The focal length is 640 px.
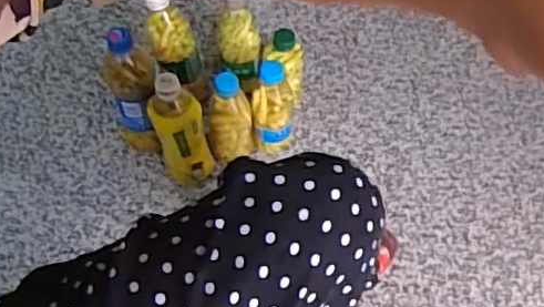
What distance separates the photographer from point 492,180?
0.97m

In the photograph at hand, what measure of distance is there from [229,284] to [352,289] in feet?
0.34

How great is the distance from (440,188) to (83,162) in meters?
0.55

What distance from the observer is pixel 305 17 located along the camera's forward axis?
1.12 metres

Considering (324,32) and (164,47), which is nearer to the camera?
(164,47)

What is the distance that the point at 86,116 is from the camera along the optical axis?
1.03m

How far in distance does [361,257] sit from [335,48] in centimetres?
69.0

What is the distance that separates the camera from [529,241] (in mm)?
915

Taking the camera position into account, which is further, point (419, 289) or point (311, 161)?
point (419, 289)

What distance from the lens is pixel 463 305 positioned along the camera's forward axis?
0.87 meters

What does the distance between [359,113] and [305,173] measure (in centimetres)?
59.5

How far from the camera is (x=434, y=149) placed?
995 mm

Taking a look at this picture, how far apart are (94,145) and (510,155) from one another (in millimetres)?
649

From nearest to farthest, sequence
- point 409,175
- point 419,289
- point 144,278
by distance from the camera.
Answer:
point 144,278
point 419,289
point 409,175

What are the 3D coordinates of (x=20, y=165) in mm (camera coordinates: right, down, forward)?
(-390, 19, 987)

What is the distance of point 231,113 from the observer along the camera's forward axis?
894 millimetres

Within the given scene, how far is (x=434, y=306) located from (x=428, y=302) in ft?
0.04

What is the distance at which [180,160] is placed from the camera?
892 mm

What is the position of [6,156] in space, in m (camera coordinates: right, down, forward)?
(-0.415, 0.006, 0.995)

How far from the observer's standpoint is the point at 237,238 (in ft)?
1.43

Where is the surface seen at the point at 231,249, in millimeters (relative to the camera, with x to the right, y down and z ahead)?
(-28, 66, 434)

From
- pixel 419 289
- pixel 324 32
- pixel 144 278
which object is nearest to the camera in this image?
pixel 144 278

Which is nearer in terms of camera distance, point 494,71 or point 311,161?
point 311,161
